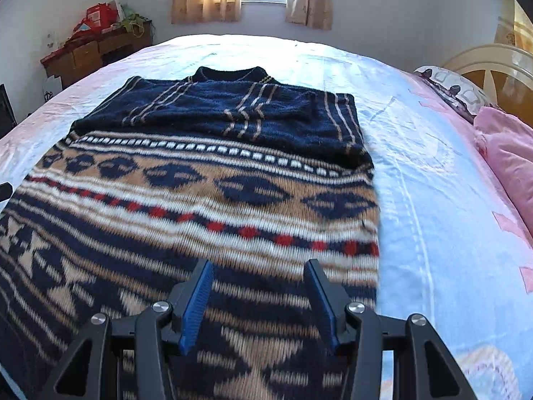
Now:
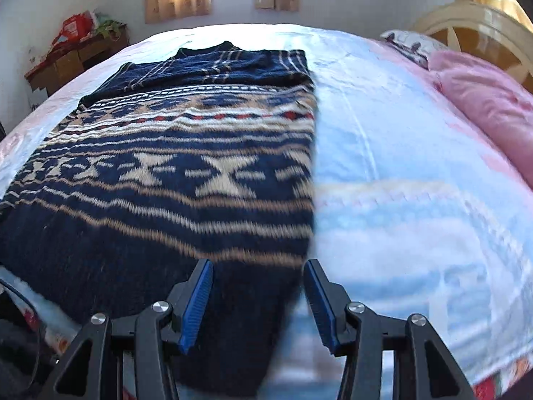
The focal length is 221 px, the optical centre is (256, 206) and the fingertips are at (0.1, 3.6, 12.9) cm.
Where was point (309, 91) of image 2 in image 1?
[369, 182]
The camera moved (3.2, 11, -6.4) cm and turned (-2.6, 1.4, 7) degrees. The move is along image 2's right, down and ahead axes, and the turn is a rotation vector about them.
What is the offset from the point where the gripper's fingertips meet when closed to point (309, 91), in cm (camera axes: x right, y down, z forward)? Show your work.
Same point in image 1: (369, 182)
Lens distortion: too large to triangulate
Depth ≈ 25.8 cm
Right of the camera ≈ 7.0 cm
Down from the camera ≈ -15.3 cm
From the fingertips = (right, down, depth) − fingertips = (7.0, -15.3, 25.8) − (0.1, 3.6, 12.9) = (6.9, -18.9, 12.9) cm
If I closed now, would that point be between the fingertips? no
